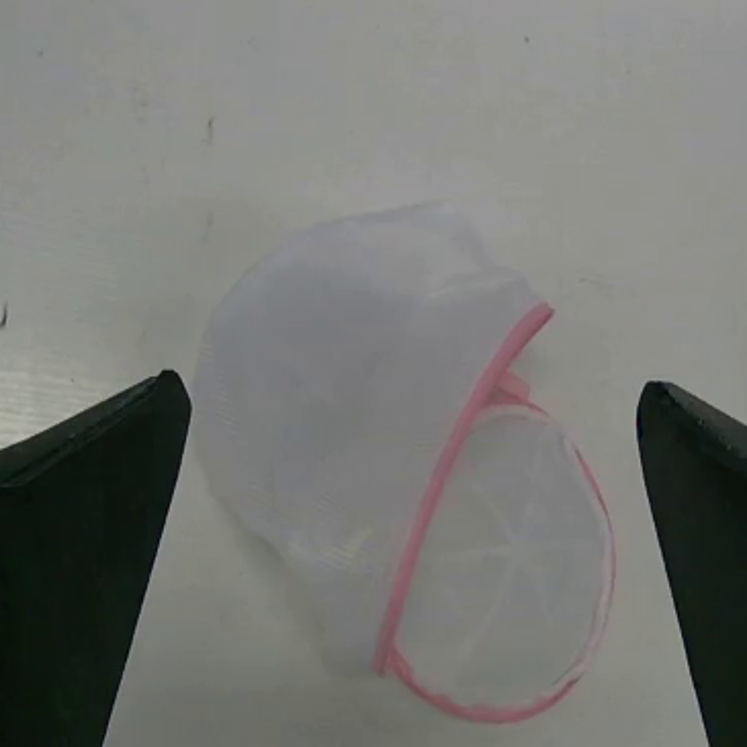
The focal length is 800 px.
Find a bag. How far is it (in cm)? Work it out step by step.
Location: (410, 398)
Edge pixels: (328, 223), (468, 722)
Size in the image = √((468 − 328)² + (722 − 223)²) = 518 px
Physical size ≈ 26.9 cm
Distance = focal length × physical size / size in the image = 800 × 26.9 / 518 = 41.5 cm
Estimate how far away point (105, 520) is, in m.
0.115
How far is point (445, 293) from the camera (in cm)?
46.3
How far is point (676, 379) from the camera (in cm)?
51.2
